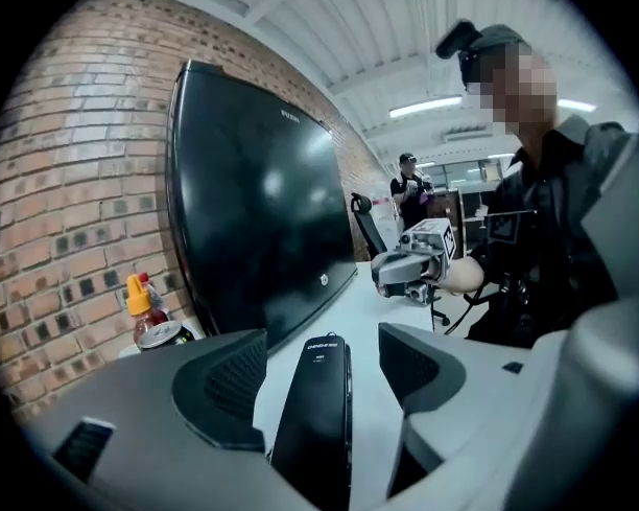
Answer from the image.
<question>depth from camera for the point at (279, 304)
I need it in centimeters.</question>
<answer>Roughly 23.2 centimeters.</answer>
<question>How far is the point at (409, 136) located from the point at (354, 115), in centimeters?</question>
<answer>Straight line: 166.1 centimeters.</answer>
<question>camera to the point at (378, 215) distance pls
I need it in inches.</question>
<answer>Somewhere near 63.6 inches.</answer>
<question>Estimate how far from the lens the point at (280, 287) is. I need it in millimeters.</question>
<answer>Roughly 237 millimeters from the viewpoint.</answer>
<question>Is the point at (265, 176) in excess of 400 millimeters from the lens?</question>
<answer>No</answer>
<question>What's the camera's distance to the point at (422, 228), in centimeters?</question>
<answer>Approximately 27.5 centimeters.</answer>
